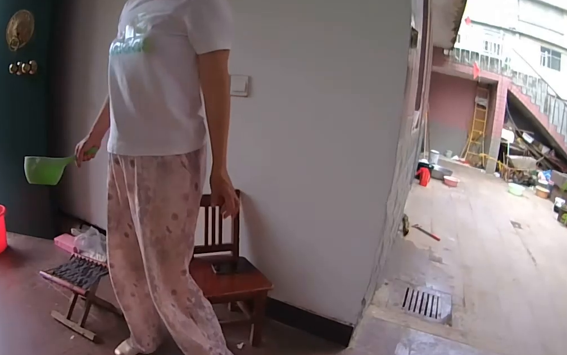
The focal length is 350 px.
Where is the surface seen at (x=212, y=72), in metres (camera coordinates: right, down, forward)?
(-0.181, -0.278, 0.867)

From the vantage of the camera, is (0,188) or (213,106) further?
(0,188)

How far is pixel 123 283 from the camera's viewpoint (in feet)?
3.477

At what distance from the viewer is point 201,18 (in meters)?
0.798

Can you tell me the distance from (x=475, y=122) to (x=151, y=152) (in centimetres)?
668.1

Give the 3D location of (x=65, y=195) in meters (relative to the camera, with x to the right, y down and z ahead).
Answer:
(-1.409, 0.082, 1.927)

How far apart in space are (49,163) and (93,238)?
3.320 ft

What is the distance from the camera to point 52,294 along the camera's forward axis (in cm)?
146.8

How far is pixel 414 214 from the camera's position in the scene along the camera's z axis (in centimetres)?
341.6

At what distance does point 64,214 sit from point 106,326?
1102mm

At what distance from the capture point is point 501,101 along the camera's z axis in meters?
4.905

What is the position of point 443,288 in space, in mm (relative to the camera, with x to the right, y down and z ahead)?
(1116, 721, 2097)

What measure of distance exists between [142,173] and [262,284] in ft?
2.250

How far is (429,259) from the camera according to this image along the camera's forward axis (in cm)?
247.2

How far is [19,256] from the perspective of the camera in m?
1.821

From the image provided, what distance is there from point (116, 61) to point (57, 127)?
1.395 m

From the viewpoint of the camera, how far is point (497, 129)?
522.8 cm

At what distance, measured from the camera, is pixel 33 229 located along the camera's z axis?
6.632ft

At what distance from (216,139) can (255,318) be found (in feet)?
2.709
